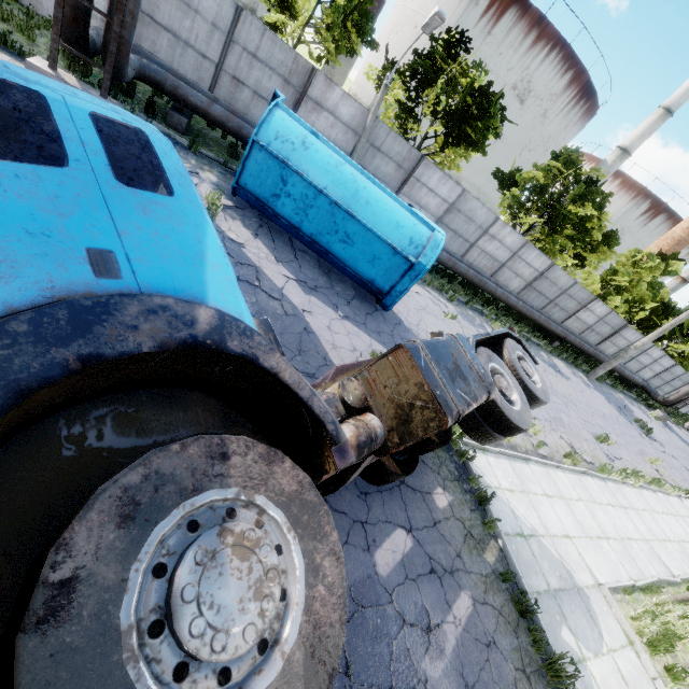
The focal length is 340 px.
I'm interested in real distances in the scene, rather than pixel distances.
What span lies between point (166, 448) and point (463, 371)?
2784mm

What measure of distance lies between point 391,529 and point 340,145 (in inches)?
586

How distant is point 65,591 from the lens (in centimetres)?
107

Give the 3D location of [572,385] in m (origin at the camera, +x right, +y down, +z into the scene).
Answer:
(12.45, 2.27, 18.84)

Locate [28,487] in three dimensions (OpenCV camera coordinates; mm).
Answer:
(-1303, 588, 1421)

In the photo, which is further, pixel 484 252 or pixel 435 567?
pixel 484 252

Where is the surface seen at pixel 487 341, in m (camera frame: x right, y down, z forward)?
(2.71, -0.05, 6.54)

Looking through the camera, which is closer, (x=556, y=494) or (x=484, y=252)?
(x=556, y=494)

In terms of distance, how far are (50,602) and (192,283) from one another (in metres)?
1.43

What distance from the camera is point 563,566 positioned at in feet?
24.4

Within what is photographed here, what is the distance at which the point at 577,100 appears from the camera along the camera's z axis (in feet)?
240

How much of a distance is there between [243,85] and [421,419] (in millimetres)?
14921

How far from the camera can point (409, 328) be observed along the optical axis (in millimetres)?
11242

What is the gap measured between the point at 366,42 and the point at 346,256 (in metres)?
13.8

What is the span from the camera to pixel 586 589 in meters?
7.38

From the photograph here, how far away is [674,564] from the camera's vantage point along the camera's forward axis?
10.7m

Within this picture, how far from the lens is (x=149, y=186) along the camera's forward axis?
111 inches

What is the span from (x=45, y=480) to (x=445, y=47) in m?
23.2

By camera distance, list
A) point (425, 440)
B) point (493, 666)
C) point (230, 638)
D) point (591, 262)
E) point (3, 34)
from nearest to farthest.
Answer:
point (230, 638)
point (493, 666)
point (425, 440)
point (3, 34)
point (591, 262)

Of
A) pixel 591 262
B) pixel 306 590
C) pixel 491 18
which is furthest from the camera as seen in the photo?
pixel 491 18

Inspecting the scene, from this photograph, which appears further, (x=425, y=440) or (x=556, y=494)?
(x=556, y=494)

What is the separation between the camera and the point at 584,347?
23375 millimetres

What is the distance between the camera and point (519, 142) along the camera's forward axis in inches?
3007
